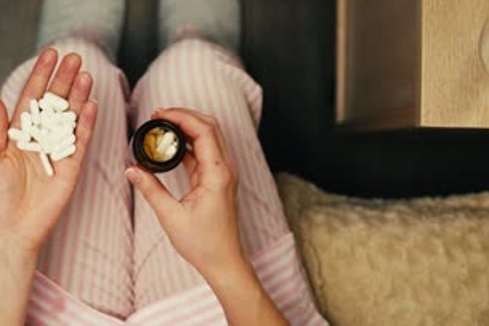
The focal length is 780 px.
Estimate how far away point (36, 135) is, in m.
0.729
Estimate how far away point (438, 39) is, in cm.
75.4
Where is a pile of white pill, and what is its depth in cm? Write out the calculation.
Location: (47, 130)
Edges: (47, 174), (48, 92)
Size in the image = √((48 - 47)² + (174 - 92)²) = 82 px
Physical size ≈ 7.7 cm
Depth = focal length × physical size / size in the image = 780 × 7.7 / 82 = 73.2 cm
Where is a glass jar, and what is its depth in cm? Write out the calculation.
Location: (151, 142)
Edges: (130, 143), (186, 146)
Size in the image = √((186 - 130)² + (146 - 143)²) = 56 px
Physical size ≈ 5.1 cm
Depth = focal length × physical size / size in the image = 780 × 5.1 / 56 = 71.0 cm
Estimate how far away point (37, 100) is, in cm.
75.4
